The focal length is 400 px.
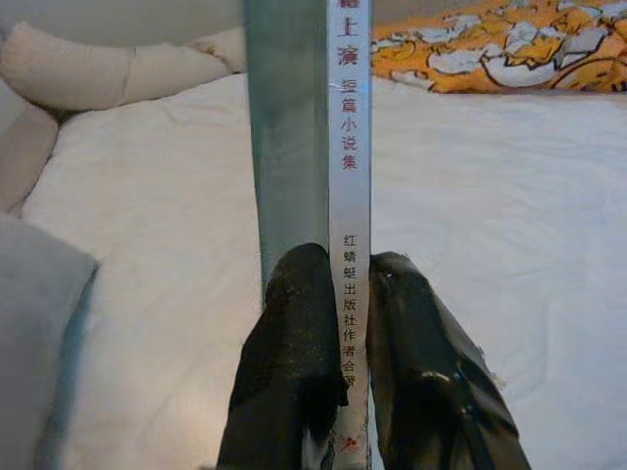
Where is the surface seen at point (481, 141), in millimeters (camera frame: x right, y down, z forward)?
(242, -140, 590)

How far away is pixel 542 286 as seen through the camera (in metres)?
0.358

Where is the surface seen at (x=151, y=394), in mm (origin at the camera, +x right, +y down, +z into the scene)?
(-130, 123, 309)

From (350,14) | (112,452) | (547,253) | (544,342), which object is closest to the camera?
(350,14)

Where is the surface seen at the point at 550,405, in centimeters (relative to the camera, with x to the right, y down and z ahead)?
(16.3, 12.0, 28.0)

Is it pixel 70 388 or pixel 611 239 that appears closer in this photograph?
pixel 70 388

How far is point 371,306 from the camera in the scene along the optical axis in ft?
0.266

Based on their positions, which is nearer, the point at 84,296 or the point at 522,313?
the point at 522,313

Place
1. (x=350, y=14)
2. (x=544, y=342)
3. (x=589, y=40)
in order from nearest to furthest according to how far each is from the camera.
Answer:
(x=350, y=14)
(x=544, y=342)
(x=589, y=40)

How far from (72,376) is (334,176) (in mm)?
349

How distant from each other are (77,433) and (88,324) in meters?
0.115

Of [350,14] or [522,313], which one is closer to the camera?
[350,14]

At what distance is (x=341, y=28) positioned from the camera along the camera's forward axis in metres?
0.078

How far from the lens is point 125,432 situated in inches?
11.26

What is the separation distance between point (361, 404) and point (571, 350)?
29.5 centimetres

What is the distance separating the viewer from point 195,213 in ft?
1.724

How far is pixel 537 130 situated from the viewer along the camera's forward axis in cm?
59.4

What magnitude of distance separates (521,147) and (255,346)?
59.5 centimetres

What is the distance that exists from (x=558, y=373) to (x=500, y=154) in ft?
1.131

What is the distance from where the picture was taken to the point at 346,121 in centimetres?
8.1

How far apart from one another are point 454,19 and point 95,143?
1.122m

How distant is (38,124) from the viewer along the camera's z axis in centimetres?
85.2

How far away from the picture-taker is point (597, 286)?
1.157 feet
